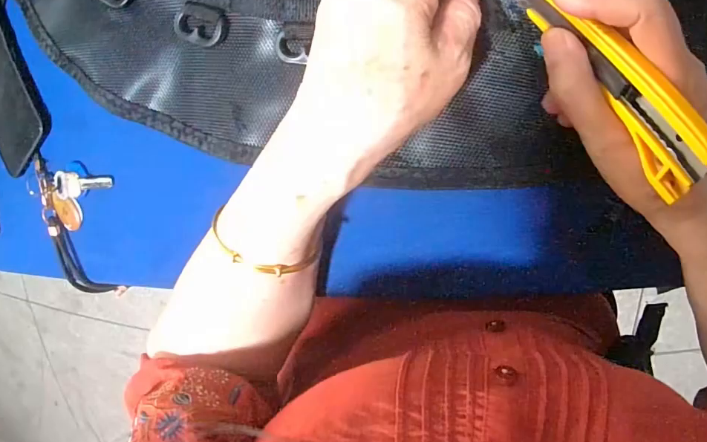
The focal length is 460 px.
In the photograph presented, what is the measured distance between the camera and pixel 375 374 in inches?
8.68

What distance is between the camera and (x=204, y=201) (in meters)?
0.30

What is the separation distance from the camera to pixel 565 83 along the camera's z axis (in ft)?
0.61

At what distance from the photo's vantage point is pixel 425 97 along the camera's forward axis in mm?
195

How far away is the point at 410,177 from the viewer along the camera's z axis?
0.28 m

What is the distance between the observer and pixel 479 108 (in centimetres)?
25.9

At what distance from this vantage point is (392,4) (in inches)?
7.11

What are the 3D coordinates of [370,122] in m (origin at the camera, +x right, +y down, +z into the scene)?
(0.007, -0.043, 0.196)

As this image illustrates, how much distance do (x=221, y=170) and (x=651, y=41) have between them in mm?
260

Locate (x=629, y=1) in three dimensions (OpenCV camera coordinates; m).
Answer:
(0.114, -0.095, 0.150)

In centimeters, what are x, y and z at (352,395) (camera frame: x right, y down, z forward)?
(-0.3, 8.3, 20.7)

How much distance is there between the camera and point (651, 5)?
0.14m

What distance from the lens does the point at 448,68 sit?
198 mm
